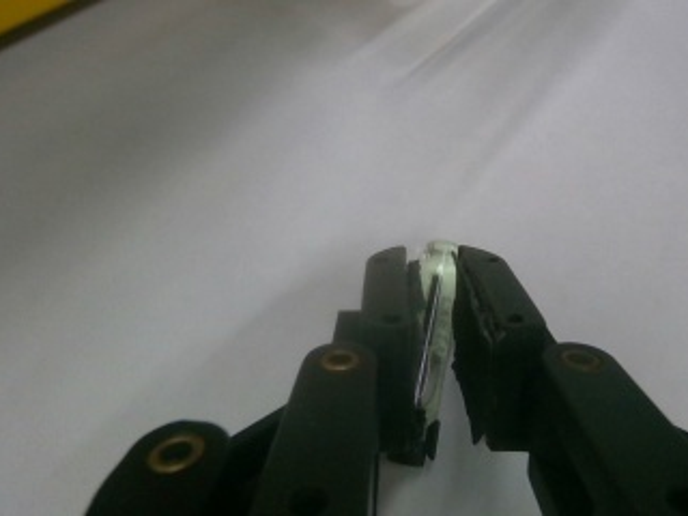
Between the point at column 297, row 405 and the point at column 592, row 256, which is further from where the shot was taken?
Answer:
the point at column 592, row 256
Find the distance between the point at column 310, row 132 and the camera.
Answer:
13.7 centimetres
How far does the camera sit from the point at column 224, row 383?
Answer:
10.6 centimetres
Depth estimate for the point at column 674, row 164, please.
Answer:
14.2 centimetres
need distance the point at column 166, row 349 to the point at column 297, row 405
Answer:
5.8 centimetres
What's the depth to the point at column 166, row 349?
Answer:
10.8 centimetres
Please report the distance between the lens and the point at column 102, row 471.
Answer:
9.8 centimetres
